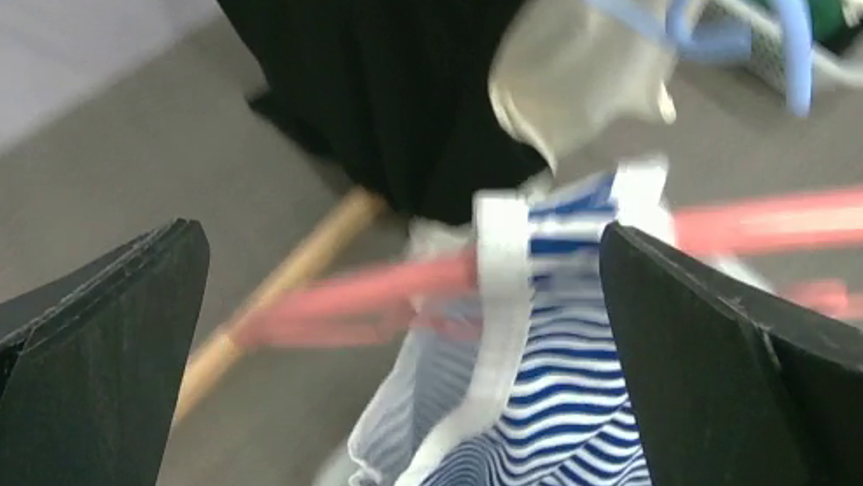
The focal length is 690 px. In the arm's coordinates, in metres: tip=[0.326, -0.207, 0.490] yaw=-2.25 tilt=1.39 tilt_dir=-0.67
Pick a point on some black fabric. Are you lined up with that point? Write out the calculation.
Black fabric: at (371, 6)
Spot straight below the gripper: (423, 452)
Error right in the image ~ -0.022 m
Error up in the image ~ 0.177 m
Image right, in the arm's axes = (cos(yaw), sin(yaw)) = (cos(-2.25), sin(-2.25)) = (-0.628, -0.778)
Image up, in the arm's axes = (-sin(yaw), cos(yaw)) = (0.778, -0.628)
Move = error right * image right + error up * image up = -0.022 * (-0.628, -0.778) + 0.177 * (0.778, -0.628) = (0.152, -0.094) m
Target = tip + move = (0.326, -0.207) + (0.152, -0.094) = (0.478, -0.301) m
Distance to move = sqrt(0.152**2 + (-0.094)**2) = 0.179 m
Lined up (within 0.02 m)? 0.179 >= 0.02, so no
